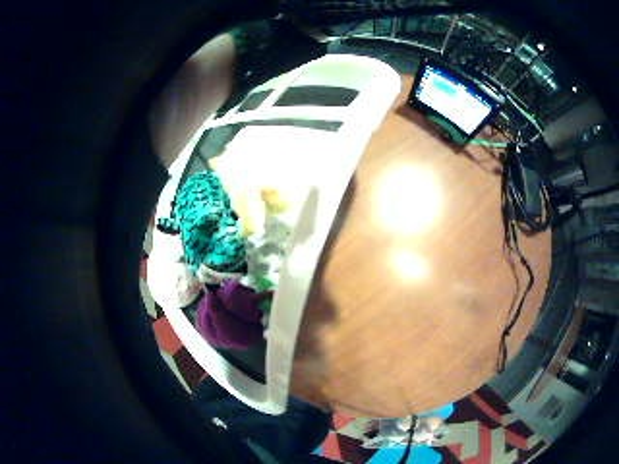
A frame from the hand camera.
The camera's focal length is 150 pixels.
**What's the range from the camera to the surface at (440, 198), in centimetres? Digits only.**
17.4

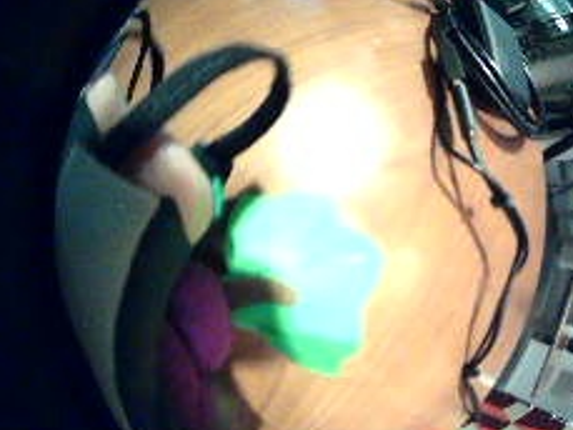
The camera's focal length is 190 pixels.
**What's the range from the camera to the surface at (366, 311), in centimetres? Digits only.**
7.0

